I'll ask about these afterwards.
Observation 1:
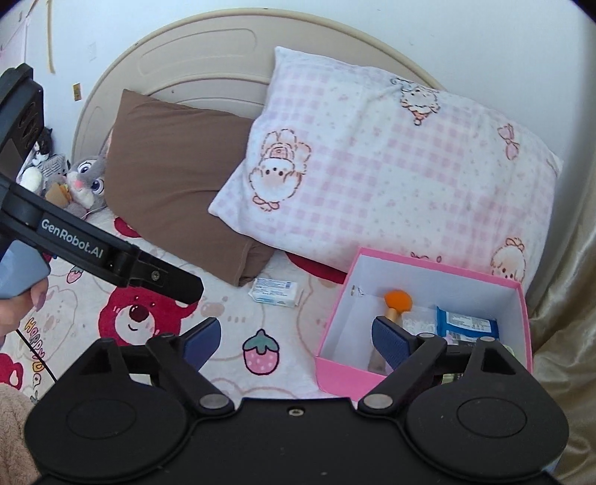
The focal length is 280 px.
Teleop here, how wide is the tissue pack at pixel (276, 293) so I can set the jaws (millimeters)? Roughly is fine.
47
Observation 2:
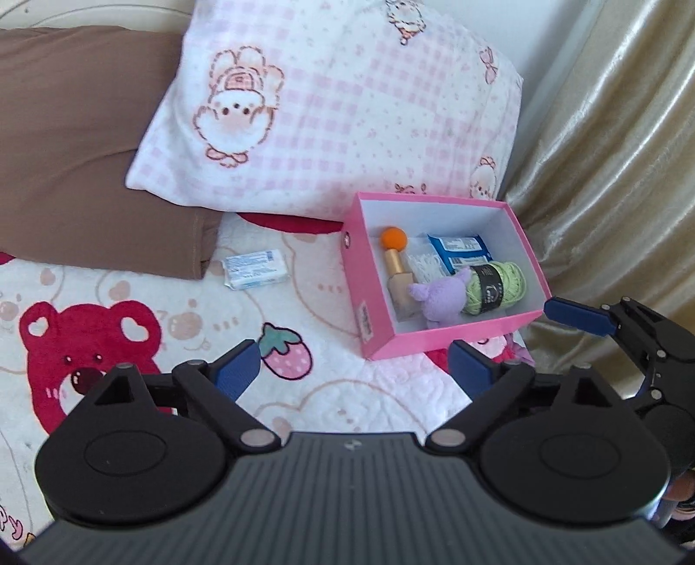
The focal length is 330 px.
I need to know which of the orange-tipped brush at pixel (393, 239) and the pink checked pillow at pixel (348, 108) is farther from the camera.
orange-tipped brush
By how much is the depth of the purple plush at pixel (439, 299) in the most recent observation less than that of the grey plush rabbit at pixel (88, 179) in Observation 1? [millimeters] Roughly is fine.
267
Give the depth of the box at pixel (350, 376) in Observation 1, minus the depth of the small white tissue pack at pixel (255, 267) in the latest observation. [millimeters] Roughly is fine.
-123
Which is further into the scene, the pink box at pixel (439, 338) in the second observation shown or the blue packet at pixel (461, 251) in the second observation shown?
blue packet
